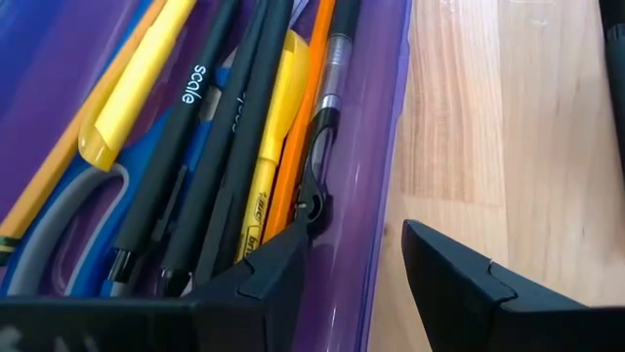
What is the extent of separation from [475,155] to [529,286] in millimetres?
85

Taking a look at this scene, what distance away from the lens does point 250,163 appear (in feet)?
0.381

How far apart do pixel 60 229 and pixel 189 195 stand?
0.052 metres

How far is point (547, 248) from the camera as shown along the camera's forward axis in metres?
0.124

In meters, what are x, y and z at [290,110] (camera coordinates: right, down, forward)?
(-0.010, -0.028, 0.128)

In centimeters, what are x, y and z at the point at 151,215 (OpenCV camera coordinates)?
(-5.7, 1.3, 11.0)

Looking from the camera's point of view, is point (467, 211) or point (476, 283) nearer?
point (476, 283)

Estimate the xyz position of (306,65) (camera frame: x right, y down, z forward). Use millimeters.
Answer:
(-4, -50, 137)

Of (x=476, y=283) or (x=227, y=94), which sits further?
(x=227, y=94)

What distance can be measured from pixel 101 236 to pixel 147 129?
4.5 centimetres

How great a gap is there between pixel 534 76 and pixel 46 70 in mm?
226

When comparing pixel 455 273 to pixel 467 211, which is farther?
pixel 467 211

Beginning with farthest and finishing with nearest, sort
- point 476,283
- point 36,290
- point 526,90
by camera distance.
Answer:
point 526,90
point 36,290
point 476,283

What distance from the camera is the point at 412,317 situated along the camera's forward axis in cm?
11.8

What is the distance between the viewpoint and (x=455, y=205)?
130 mm

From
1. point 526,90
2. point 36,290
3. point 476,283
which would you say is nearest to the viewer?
point 476,283

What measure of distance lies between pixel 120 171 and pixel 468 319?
0.125 m

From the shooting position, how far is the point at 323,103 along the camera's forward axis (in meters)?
0.130

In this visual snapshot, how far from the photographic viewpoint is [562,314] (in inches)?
1.68

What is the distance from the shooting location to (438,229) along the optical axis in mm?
127

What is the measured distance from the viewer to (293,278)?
0.271 feet

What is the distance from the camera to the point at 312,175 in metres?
0.119

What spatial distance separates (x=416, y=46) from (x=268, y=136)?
89mm
